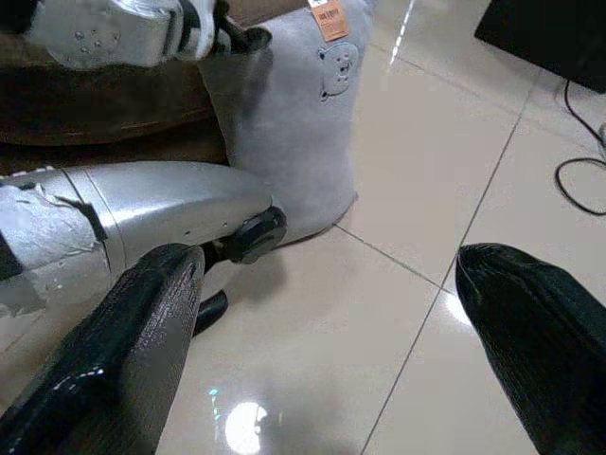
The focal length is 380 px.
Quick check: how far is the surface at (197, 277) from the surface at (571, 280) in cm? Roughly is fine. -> approximately 8 cm
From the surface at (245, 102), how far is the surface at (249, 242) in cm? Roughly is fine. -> approximately 19 cm
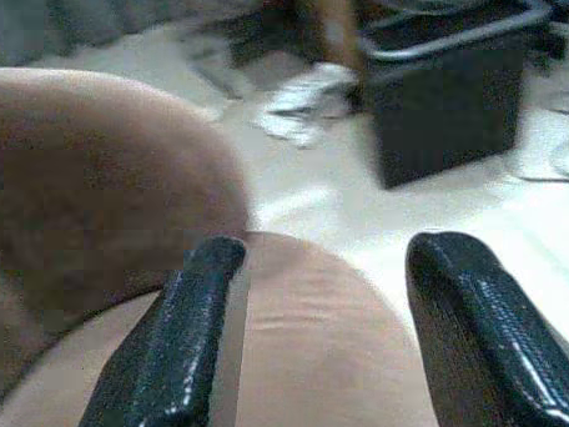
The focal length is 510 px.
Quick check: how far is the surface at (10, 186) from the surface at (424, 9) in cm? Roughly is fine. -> approximately 90 cm
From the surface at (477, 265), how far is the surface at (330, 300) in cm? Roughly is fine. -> approximately 54 cm
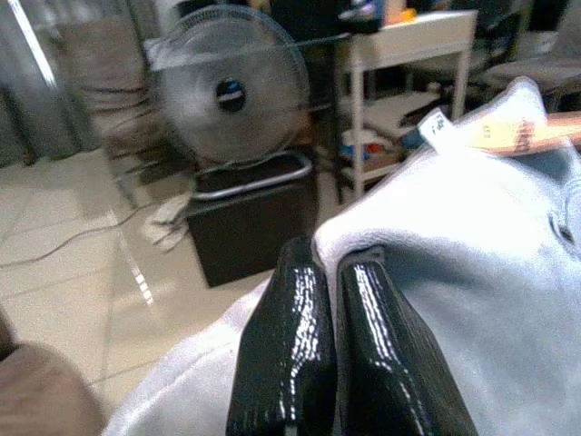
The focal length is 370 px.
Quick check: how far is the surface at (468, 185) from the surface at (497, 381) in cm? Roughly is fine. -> approximately 6 cm
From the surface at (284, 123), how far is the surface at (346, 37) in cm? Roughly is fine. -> approximately 40 cm
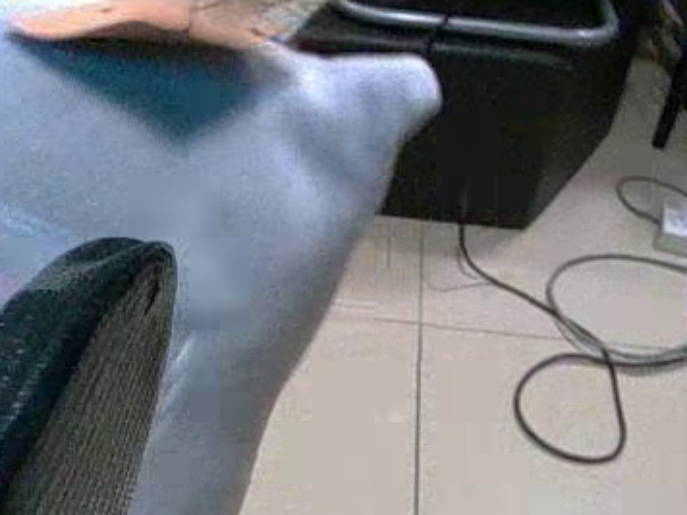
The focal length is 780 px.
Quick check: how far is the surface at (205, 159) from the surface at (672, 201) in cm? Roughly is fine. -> approximately 115 cm
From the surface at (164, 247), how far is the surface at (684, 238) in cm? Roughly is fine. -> approximately 117 cm
